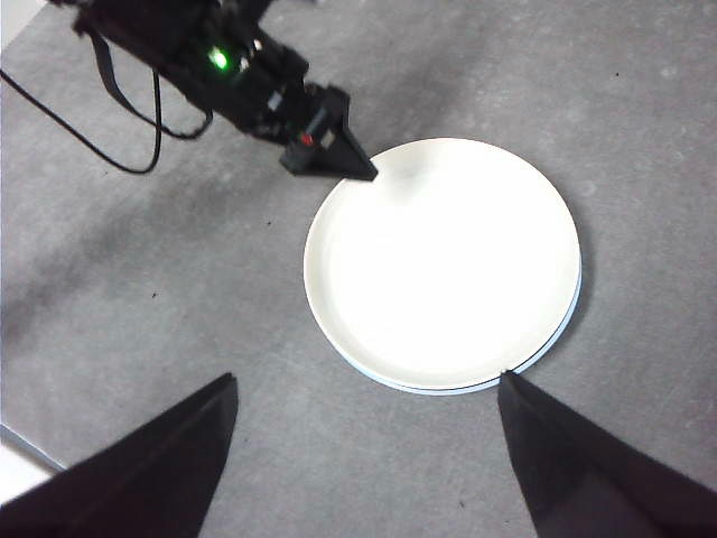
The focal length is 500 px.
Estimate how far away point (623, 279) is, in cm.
37.1
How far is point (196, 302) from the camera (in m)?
0.446
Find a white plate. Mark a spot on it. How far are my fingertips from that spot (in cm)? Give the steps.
Where the fingertips would meet: pixel (371, 388), depth: about 12.3 cm
White plate: pixel (441, 263), depth: about 40.4 cm
Ahead = object depth - fingertip depth = 40.4 - 12.3 = 28.1 cm
Right of the fingertips: about 5.9 cm
Down from the fingertips: about -3.2 cm
Total distance = sqrt(ahead^2 + right^2 + down^2) = sqrt(28.1^2 + 5.9^2 + (-3.2)^2) = 28.9 cm
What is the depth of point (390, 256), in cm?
41.6
